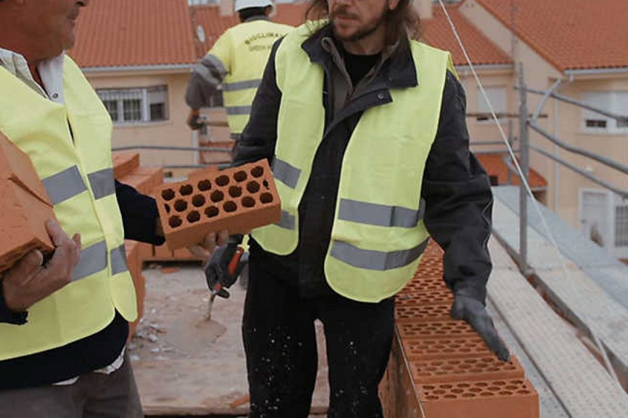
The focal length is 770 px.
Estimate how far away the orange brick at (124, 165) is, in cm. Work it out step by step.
Opposite edges: (121, 151), (121, 179)
True size ~ 21.9 cm
Apparent size = 179 - 151 = 28 px
Distance from the camera = focal length * true size / apparent size = 770 * 21.9 / 28 = 602.2 cm
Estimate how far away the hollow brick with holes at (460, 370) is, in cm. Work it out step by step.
Opposite edges: (409, 372), (522, 367)
True size ~ 39.3 cm
Apparent size = sqrt((522 - 409)**2 + (372 - 367)**2) = 113 px
Distance from the camera = focal length * true size / apparent size = 770 * 39.3 / 113 = 267.8 cm
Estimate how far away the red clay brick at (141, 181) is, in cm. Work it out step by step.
Opposite edges: (118, 179), (163, 179)
True size ~ 34.5 cm
Apparent size = 163 - 118 = 45 px
Distance from the camera = focal length * true size / apparent size = 770 * 34.5 / 45 = 590.3 cm
